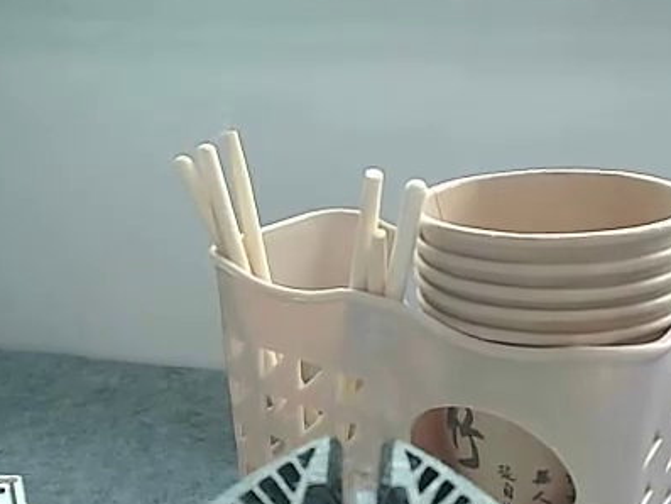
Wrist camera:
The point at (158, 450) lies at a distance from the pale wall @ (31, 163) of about 223 millimeters.
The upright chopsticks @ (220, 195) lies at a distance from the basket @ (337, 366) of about 65 millimeters.
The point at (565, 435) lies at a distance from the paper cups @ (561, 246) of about 48 millimeters.
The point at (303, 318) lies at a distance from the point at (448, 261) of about 56 millimeters.
